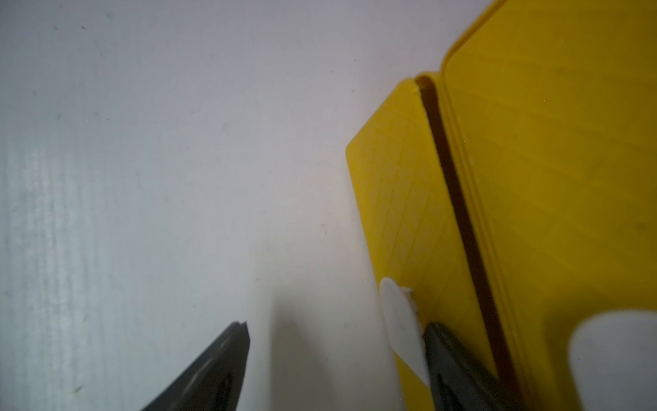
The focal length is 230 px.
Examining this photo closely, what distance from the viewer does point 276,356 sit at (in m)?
0.119

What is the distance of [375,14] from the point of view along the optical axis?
0.594 feet

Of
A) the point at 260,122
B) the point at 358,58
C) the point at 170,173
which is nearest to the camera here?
the point at 170,173

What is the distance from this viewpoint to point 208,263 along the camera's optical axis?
11.5 cm

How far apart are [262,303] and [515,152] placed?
0.121 meters

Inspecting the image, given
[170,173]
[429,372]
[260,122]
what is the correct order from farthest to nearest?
[260,122], [170,173], [429,372]

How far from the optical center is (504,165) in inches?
2.64

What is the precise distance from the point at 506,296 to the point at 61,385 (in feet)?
0.554

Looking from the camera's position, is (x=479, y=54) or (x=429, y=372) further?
(x=429, y=372)

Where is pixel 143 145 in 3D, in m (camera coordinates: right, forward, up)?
(-0.092, 0.114, 0.027)

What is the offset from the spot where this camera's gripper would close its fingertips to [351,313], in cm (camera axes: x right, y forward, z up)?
(1.2, 4.1, -1.0)

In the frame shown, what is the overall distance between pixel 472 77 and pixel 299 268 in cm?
11.0

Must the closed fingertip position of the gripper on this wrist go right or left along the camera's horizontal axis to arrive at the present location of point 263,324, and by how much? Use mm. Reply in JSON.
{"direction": "left", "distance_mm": 35}

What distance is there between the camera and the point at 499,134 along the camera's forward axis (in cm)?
6.7

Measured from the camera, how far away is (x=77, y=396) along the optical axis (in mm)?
93

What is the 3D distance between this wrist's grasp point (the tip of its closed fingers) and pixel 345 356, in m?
0.047

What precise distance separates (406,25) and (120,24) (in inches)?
7.62

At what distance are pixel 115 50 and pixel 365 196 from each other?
0.148 meters

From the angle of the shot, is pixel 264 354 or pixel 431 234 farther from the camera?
pixel 264 354

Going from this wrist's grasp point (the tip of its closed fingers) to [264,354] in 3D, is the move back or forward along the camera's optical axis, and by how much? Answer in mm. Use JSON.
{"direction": "forward", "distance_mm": 22}

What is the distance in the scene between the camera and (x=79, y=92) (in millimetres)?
109

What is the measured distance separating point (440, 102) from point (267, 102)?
0.099m

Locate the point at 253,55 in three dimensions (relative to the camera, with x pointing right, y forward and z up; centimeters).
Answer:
(-4.7, 14.2, 8.5)

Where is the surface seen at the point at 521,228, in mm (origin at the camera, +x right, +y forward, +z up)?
(55, 66, -7)

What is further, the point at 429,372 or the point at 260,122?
the point at 260,122

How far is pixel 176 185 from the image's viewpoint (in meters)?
0.116

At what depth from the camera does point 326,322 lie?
130 mm
